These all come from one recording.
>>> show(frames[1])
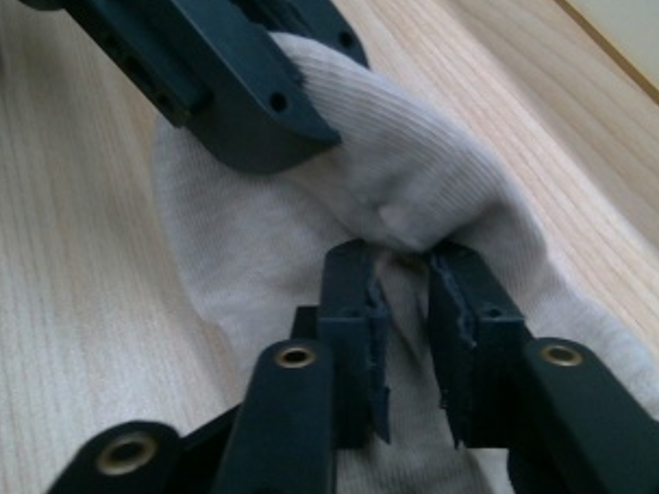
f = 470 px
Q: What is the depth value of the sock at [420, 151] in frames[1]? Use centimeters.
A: 7.1 centimetres
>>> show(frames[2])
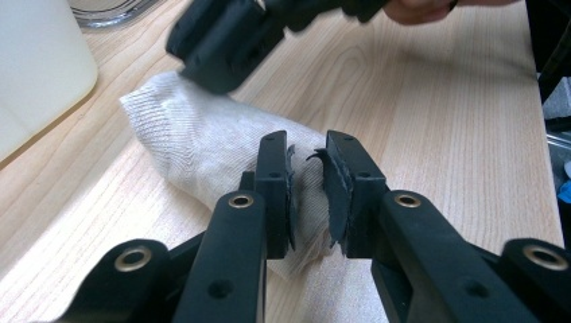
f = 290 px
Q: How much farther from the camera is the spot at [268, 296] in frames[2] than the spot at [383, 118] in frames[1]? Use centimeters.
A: 3.8 centimetres
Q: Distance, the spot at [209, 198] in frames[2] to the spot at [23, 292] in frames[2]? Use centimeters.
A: 7.5 centimetres
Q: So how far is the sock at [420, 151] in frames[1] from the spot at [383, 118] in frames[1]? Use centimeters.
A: 0.8 centimetres
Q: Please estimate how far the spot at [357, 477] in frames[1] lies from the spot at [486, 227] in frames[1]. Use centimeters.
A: 5.2 centimetres
